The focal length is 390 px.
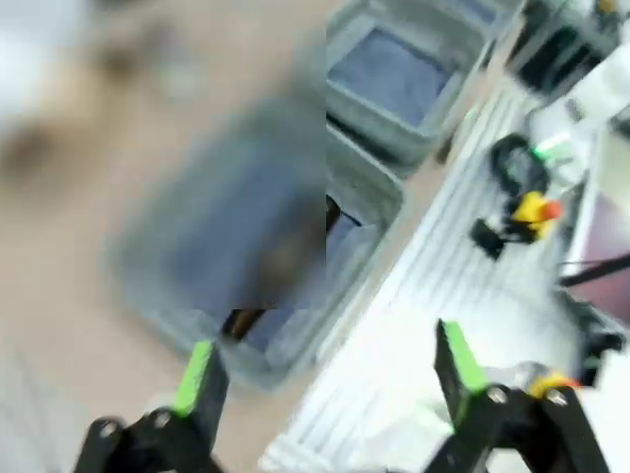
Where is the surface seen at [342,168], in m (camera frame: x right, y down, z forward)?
(0.035, -0.086, 0.483)

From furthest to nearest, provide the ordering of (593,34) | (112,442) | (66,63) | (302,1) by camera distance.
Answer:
1. (593,34)
2. (302,1)
3. (66,63)
4. (112,442)

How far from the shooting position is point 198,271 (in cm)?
43.1

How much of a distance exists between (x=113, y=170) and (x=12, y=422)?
1.140 ft

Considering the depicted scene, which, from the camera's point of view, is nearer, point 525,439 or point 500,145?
point 525,439

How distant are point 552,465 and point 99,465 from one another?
11.4 cm

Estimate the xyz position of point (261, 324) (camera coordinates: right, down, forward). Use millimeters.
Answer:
(-60, 100, 428)

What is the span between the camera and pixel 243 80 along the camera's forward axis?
52.8 centimetres

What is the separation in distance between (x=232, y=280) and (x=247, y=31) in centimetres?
40.2

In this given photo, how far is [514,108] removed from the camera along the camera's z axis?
854mm

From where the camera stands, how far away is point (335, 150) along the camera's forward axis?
460 mm

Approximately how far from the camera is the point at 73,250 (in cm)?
40.3

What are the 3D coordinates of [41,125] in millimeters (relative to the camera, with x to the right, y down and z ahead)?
(-387, -158, 435)

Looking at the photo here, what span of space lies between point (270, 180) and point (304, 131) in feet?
0.253

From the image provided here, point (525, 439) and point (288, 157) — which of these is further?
point (288, 157)

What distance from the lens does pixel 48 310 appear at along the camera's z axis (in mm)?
373

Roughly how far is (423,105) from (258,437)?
0.536m

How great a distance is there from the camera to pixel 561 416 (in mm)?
78

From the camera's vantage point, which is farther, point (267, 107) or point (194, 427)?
point (267, 107)

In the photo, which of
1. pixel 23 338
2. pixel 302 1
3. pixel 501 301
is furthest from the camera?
pixel 501 301

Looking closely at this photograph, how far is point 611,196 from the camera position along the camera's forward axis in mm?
783

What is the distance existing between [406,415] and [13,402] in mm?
559

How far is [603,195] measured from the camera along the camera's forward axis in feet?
2.575
